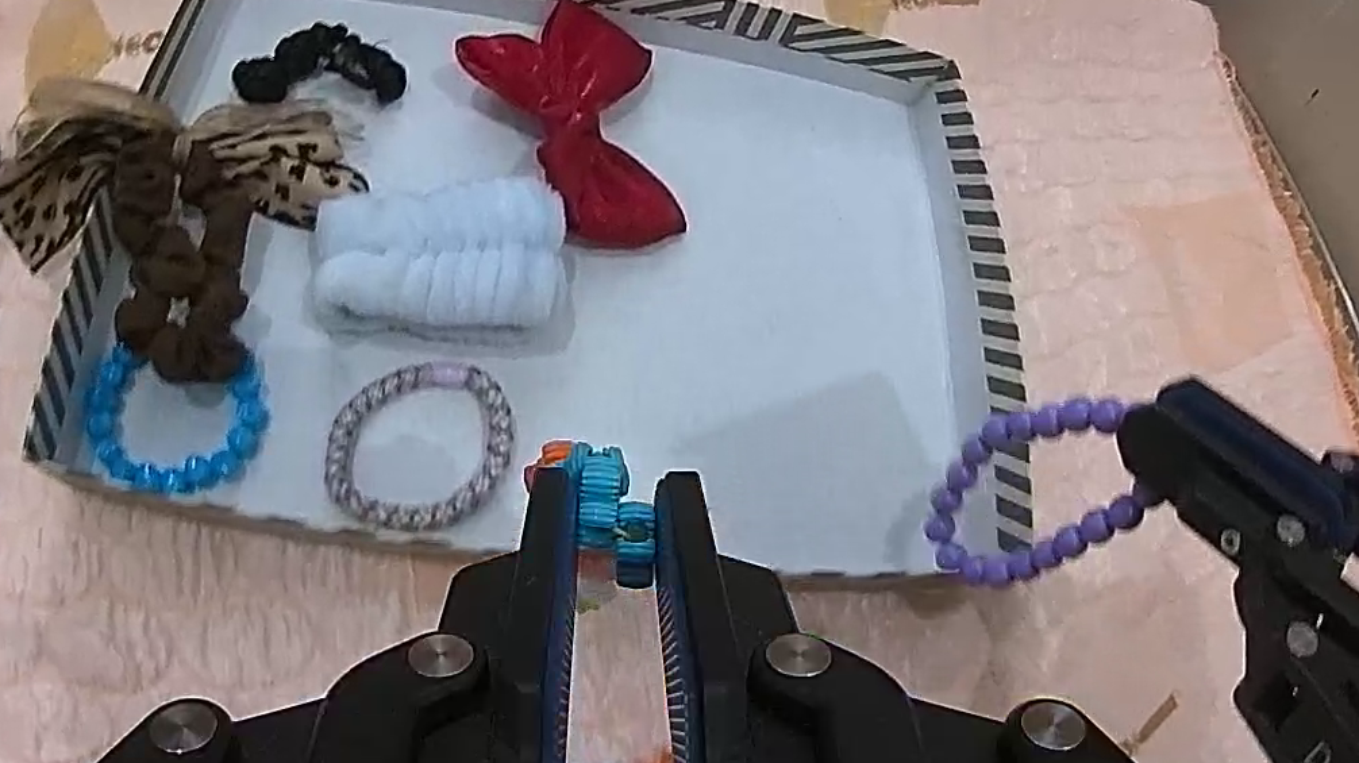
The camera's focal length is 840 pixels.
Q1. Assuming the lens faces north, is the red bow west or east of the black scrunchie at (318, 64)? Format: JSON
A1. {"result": "east"}

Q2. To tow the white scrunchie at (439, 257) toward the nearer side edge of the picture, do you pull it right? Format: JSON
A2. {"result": "no"}

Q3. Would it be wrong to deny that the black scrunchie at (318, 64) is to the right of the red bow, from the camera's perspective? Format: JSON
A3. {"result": "no"}

